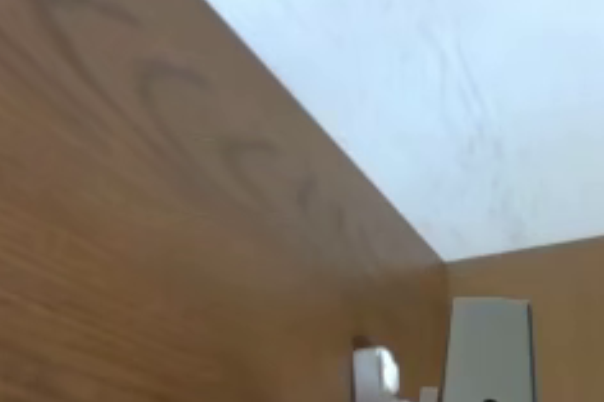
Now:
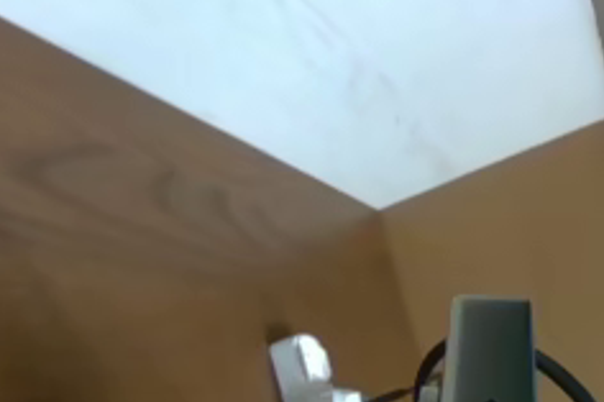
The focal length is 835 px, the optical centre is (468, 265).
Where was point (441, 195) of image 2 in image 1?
[506, 261]
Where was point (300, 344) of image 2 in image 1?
[381, 355]
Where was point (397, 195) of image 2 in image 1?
[467, 253]
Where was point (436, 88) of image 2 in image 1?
[537, 163]
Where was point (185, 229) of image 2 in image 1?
[313, 232]
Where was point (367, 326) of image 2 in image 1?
[426, 358]
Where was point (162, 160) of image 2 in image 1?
[307, 170]
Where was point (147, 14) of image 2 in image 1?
[338, 49]
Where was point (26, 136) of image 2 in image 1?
[228, 125]
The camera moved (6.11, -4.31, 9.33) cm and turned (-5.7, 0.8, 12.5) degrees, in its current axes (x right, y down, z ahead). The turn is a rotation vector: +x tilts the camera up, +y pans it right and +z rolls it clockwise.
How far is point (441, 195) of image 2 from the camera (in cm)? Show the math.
In image 1: (506, 261)
Lens distortion: small
Without the rotation = (506, 261) rotated by (5.7, -0.8, -12.5) degrees = (484, 171)
Shift in x = 484 - 441 = 43 px
Pixels from centre = 484 - 468 = 16 px
Depth = (focal length * move right - pixels from centre * move ahead) / shift = (835 * 6.11 - 16 * 9.33) / 43 = (5101.85 - 149.28) / 43 = 4952.57 / 43 = 115.2 cm
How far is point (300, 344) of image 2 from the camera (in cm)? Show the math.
In image 1: (381, 355)
Lens distortion: small
Without the rotation = (381, 355) rotated by (5.7, -0.8, -12.5) degrees = (382, 290)
Shift in x = 382 - 300 = 82 px
Pixels from centre = 382 - 468 = -86 px
Depth = (focal length * move right - pixels from centre * move ahead) / shift = (835 * 6.11 - (-86) * 9.33) / 82 = (5101.85 - (-802.38)) / 82 = 5904.23 / 82 = 72.0 cm
